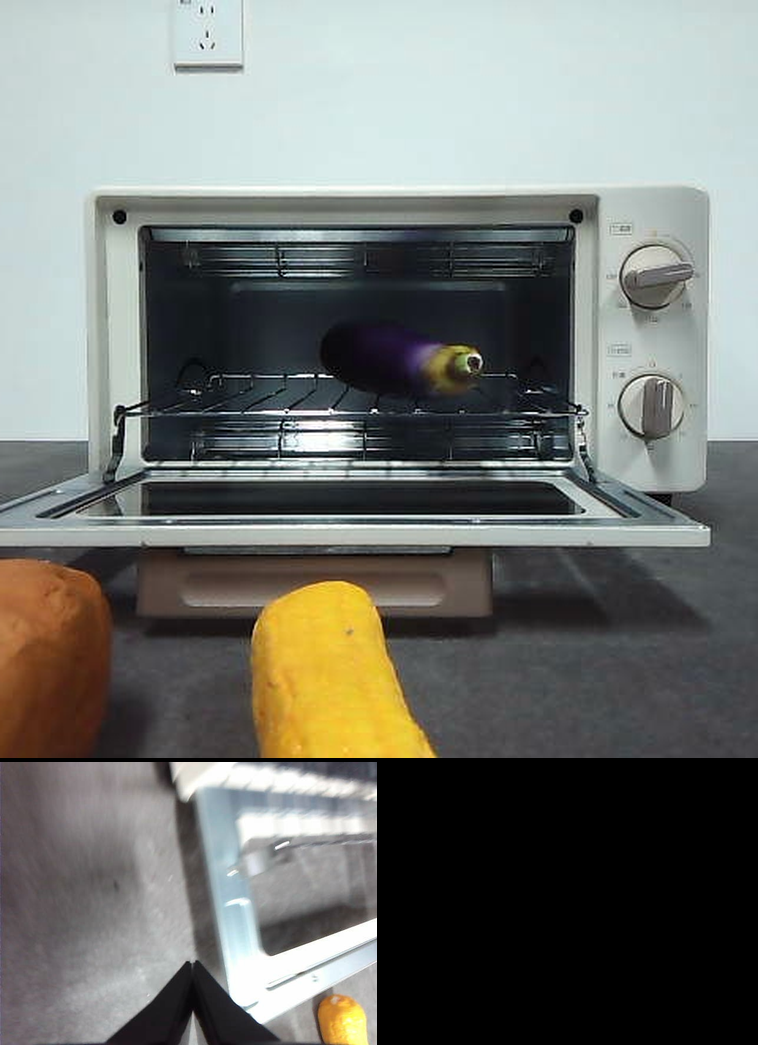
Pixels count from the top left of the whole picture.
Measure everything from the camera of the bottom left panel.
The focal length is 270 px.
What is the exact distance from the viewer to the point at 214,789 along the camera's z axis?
17.7 centimetres

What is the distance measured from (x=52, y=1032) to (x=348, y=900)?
1.051 feet

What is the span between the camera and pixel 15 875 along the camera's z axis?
0.150 metres

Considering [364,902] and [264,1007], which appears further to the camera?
[364,902]

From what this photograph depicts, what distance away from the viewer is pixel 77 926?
0.543ft

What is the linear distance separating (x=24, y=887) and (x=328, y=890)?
0.945 feet

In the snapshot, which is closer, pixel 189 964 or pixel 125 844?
pixel 189 964

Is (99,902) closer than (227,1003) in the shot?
No

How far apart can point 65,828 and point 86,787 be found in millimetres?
31

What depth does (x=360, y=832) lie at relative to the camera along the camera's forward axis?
0.342m

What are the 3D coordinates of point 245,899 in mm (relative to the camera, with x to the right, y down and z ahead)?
(35, -3, 178)

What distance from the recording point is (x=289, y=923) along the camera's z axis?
10.38 inches

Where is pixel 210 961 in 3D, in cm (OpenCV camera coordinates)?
(1.4, 4.6, 21.4)

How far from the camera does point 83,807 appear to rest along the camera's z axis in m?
0.171

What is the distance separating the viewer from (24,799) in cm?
15.5

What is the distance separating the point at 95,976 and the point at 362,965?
23.3 centimetres

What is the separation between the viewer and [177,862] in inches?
8.02
